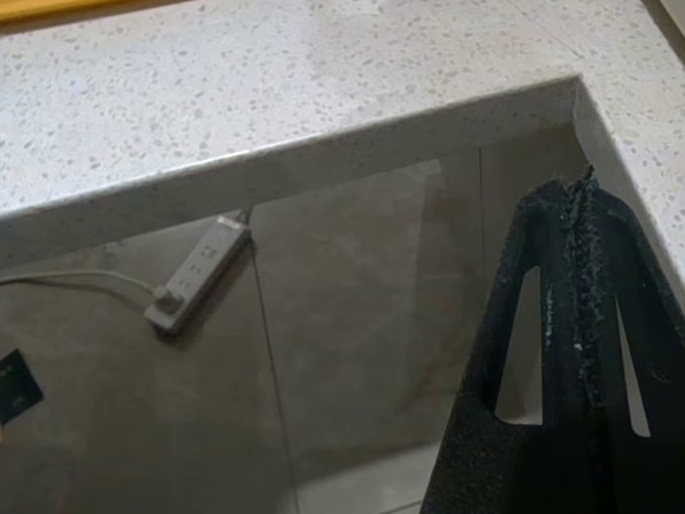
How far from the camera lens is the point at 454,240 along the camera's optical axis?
130.1 centimetres

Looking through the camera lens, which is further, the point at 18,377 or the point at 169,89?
the point at 18,377

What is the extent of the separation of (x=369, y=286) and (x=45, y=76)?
0.93m

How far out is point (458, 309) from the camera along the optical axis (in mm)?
1229

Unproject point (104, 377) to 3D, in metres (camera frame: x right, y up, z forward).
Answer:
(-0.367, -0.191, 1.281)

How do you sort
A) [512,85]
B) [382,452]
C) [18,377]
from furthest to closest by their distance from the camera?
[18,377] → [382,452] → [512,85]

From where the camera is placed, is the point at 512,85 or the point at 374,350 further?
the point at 374,350

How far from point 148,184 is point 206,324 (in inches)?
38.25

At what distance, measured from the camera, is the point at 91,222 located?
361mm

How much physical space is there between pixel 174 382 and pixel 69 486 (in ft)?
0.66

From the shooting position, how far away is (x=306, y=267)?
1323mm

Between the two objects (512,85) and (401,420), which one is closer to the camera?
(512,85)

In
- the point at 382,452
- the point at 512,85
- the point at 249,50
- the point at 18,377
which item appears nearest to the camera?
the point at 512,85

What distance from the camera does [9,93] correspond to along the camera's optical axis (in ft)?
1.24

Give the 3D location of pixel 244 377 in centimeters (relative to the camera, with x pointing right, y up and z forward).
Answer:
(-14.8, -19.1, 123.4)

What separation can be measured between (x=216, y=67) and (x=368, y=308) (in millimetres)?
913

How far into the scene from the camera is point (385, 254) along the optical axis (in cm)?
130.8

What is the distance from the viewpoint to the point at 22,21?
1.310 ft

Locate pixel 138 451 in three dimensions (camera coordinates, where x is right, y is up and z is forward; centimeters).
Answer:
(-29.7, -29.2, 120.7)

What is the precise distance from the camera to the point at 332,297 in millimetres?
1280

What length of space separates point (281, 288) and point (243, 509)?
0.36 m

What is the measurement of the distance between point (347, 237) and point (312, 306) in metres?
0.14

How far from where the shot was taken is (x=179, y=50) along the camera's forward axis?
0.38 meters
